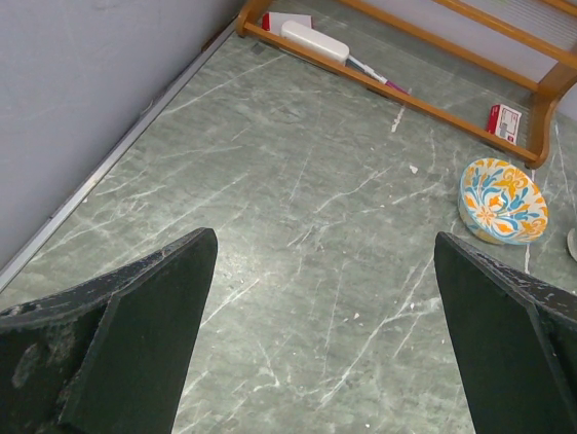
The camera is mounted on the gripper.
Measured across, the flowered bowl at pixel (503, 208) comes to 4.4 inches.
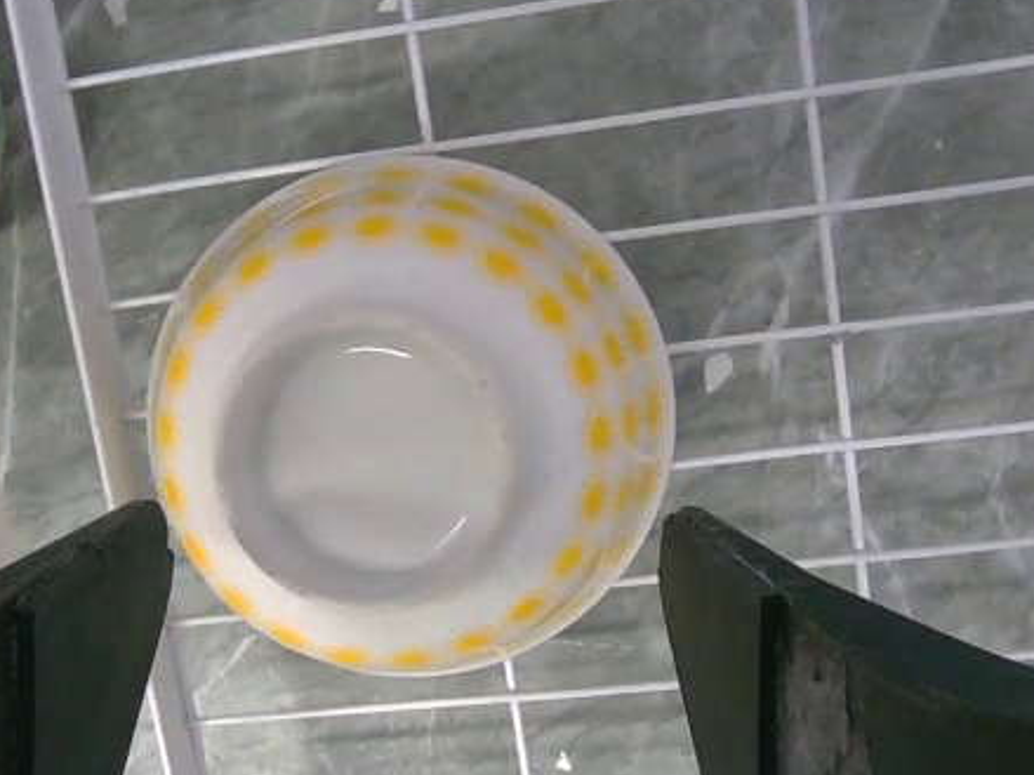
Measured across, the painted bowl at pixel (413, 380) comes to 4.0 inches.
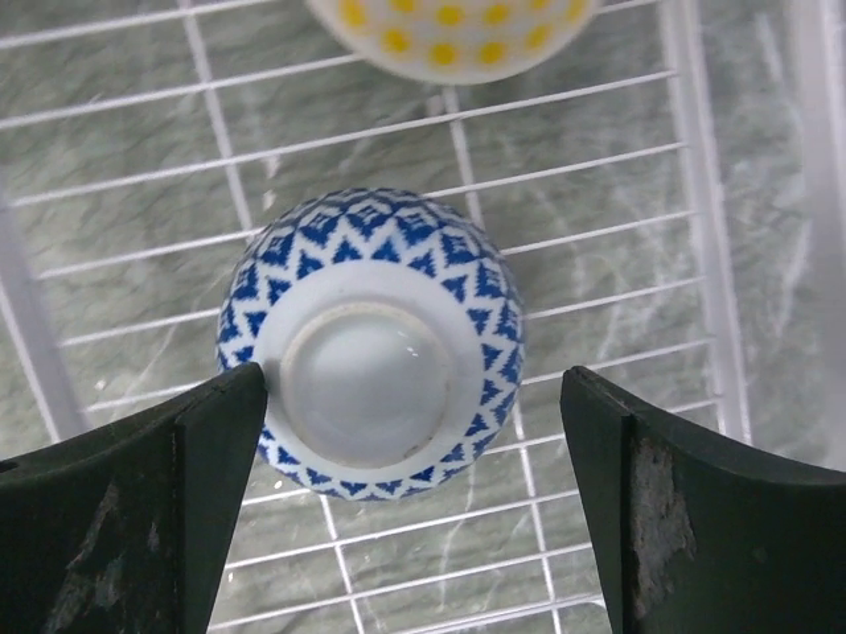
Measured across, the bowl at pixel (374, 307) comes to 3.5 inches.
